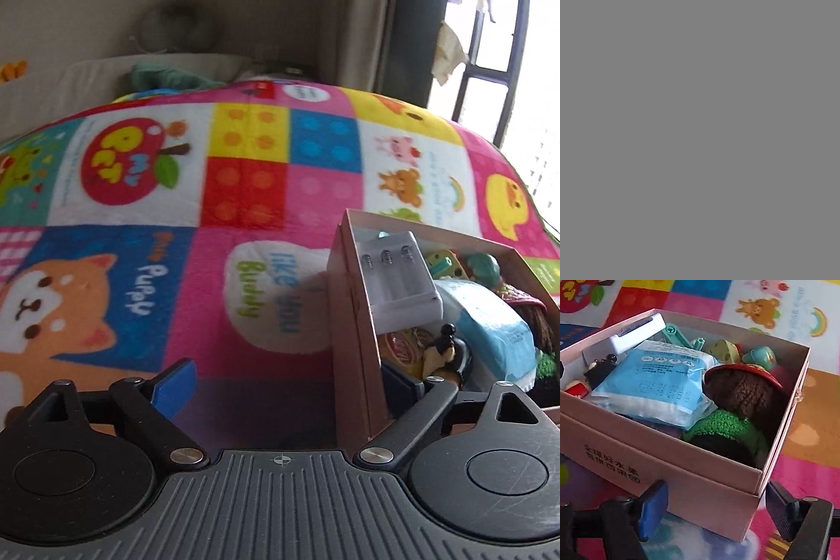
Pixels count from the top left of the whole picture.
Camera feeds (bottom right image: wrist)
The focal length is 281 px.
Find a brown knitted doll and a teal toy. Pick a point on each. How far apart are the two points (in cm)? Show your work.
Brown knitted doll: at (745, 391), depth ≈ 20.5 cm
Teal toy: at (764, 357), depth ≈ 27.3 cm
Offset across the image ≈ 4.9 cm
Depth offset = 27.3 − 20.5 = 6.8 cm
Distance = √(offset across the image² + depth offset²) = √(4.9² + 6.8²) = 8.4 cm
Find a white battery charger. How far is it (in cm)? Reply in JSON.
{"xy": [636, 335], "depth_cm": 24.8}
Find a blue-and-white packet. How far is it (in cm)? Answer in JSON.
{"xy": [659, 383], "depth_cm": 19.6}
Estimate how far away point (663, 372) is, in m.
0.20
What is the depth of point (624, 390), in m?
0.19
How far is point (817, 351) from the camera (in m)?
0.40
